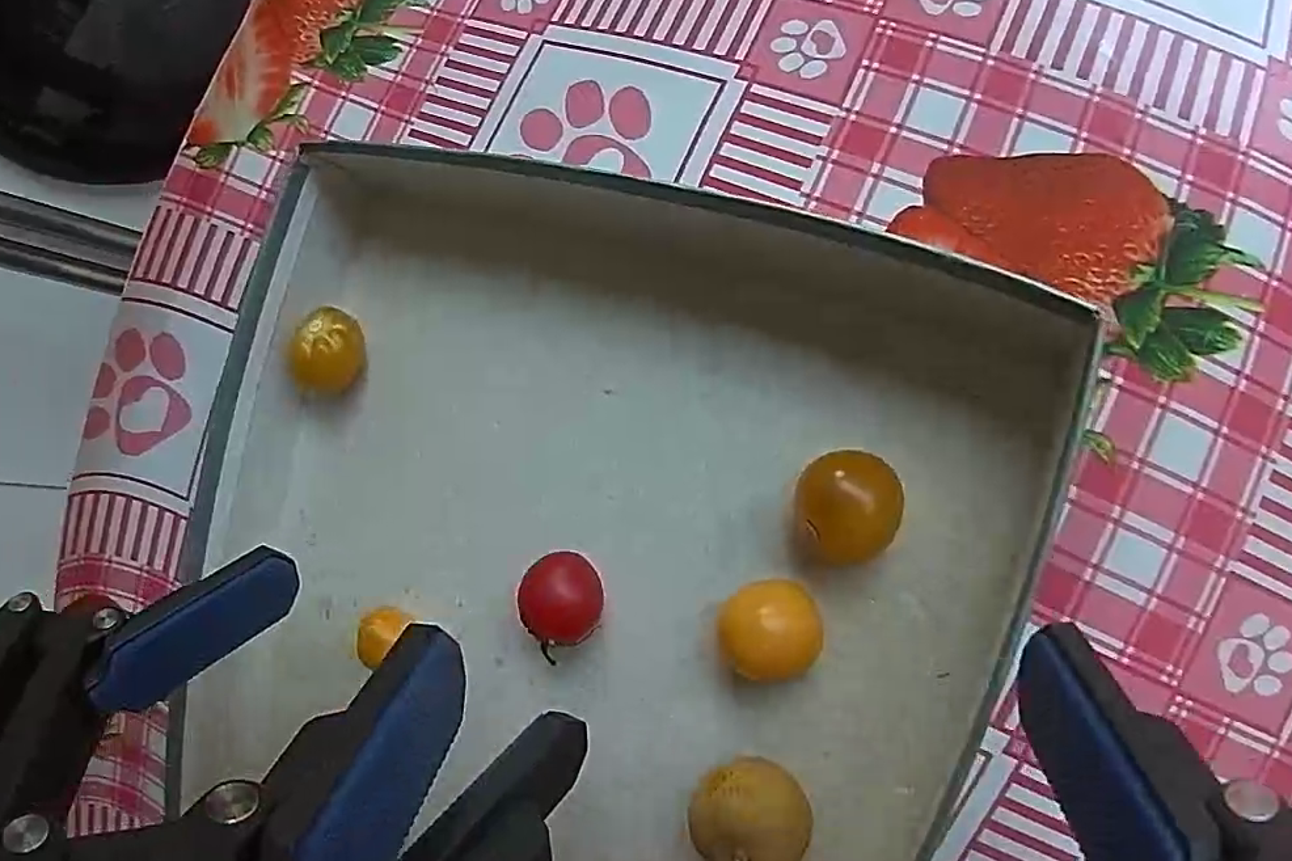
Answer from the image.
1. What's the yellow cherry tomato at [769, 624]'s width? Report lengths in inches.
0.8 in
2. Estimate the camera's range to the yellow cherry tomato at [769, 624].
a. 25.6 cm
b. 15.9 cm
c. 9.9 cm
b.
